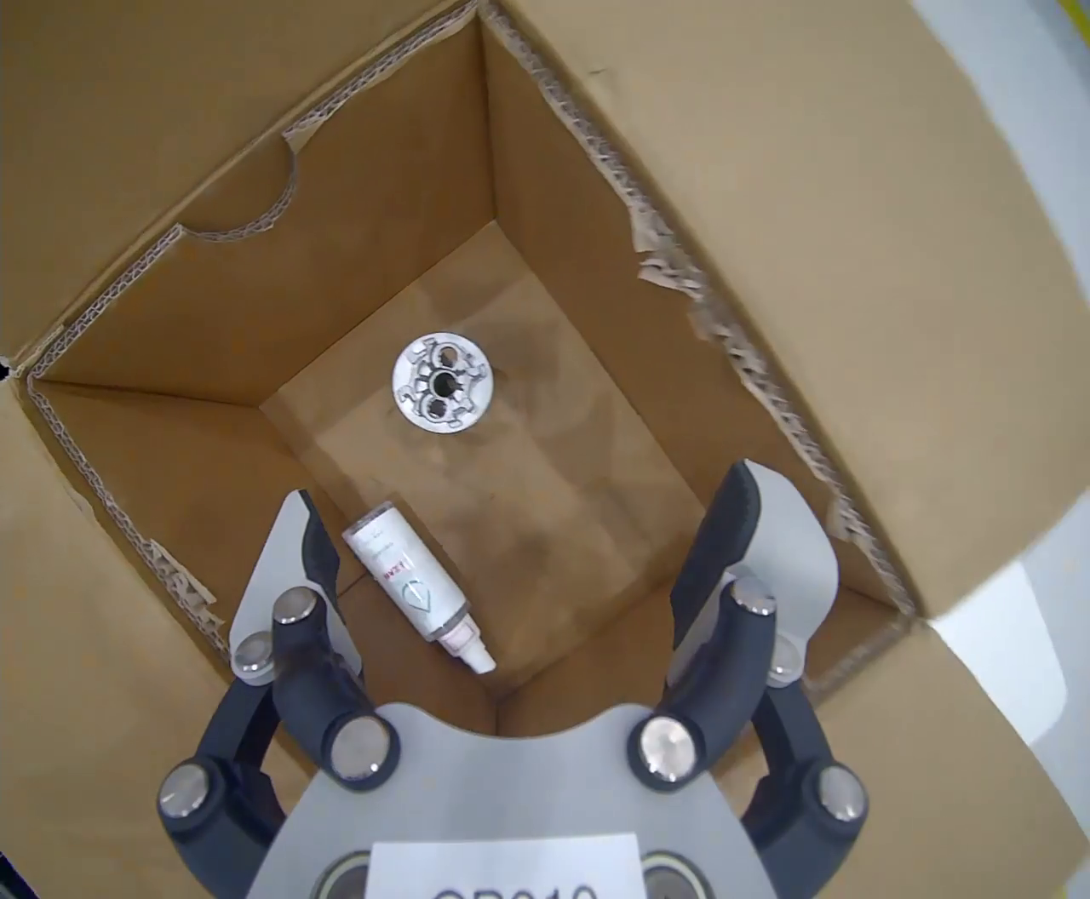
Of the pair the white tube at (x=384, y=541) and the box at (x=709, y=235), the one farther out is the white tube.
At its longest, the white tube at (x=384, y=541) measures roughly 0.138 m.
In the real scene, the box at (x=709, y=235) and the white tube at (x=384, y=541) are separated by 0.250 m, point to point.
